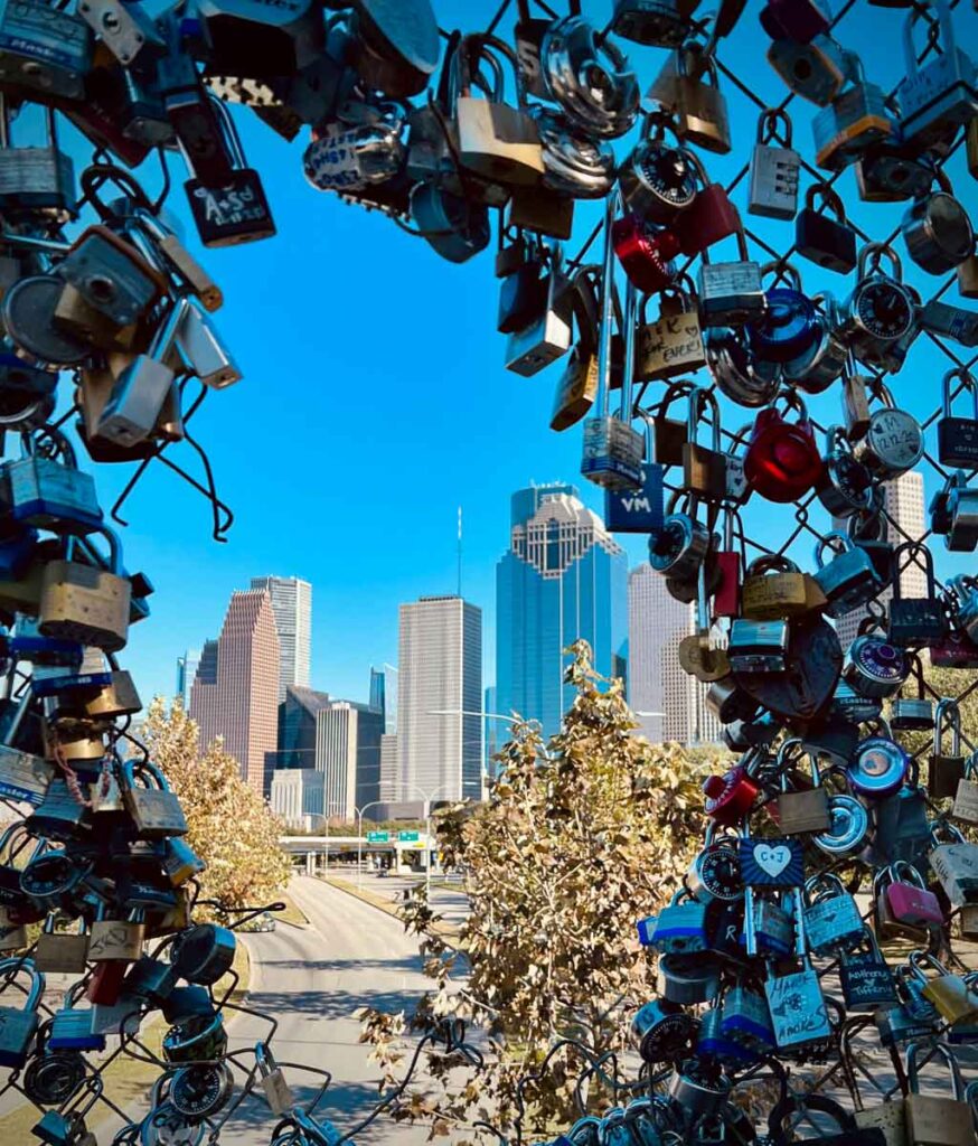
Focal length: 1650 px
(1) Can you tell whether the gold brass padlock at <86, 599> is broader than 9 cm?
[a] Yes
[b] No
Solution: [b]
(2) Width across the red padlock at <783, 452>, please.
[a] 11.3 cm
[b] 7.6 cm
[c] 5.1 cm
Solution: [c]
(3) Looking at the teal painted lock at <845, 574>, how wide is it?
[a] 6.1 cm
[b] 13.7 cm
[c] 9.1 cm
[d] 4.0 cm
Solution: [d]
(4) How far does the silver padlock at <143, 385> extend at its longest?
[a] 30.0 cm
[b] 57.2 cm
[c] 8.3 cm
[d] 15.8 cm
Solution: [c]
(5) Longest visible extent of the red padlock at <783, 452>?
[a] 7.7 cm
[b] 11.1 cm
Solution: [a]
